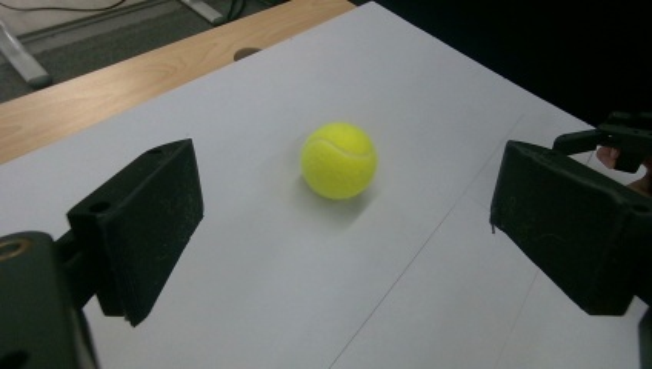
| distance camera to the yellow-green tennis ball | 27 centimetres. |
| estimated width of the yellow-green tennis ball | 6 centimetres. |
